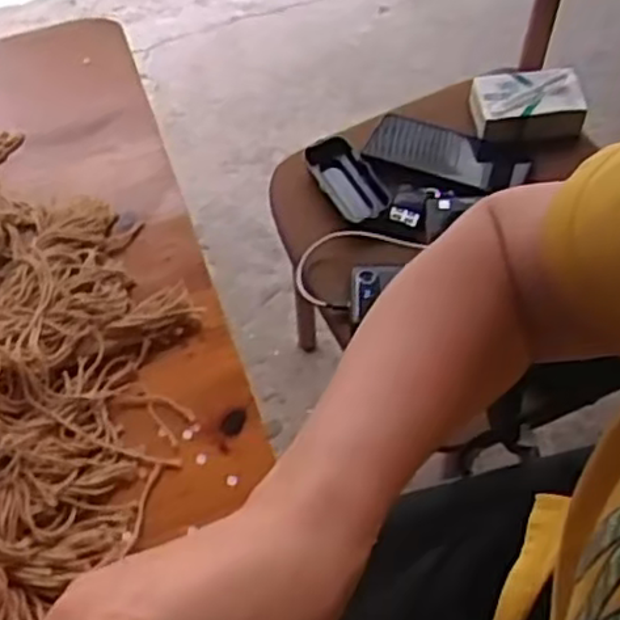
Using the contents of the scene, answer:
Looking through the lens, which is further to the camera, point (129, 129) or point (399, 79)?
point (399, 79)

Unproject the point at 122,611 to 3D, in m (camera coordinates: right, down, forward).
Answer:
(-0.052, 0.083, 0.237)

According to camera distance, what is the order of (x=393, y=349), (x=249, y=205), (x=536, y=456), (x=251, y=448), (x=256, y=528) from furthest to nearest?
1. (x=249, y=205)
2. (x=536, y=456)
3. (x=251, y=448)
4. (x=393, y=349)
5. (x=256, y=528)

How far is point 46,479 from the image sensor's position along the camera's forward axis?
420 millimetres

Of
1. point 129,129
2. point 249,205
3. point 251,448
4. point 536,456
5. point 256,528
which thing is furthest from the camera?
point 249,205

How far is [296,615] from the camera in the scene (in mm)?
257

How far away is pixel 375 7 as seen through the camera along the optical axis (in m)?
1.62

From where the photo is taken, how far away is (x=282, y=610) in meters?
0.25

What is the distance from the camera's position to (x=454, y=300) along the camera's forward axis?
1.221 ft

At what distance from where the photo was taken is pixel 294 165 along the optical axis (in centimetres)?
88.6

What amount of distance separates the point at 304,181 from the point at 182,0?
89.5cm

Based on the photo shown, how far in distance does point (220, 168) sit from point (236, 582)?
3.926ft

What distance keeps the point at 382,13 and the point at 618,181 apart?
137.2 centimetres

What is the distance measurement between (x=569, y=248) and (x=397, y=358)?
84 mm

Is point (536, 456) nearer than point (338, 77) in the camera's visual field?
Yes

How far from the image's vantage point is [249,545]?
26.4 cm

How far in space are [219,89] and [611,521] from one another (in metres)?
1.30

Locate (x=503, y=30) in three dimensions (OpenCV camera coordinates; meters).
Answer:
(0.382, -0.549, 1.676)

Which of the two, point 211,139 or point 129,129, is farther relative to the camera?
point 211,139

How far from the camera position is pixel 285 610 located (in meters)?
0.26

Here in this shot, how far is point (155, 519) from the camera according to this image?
1.386 ft

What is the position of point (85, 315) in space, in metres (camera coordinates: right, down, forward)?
(-0.122, 0.003, 0.462)

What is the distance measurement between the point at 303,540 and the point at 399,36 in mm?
1475
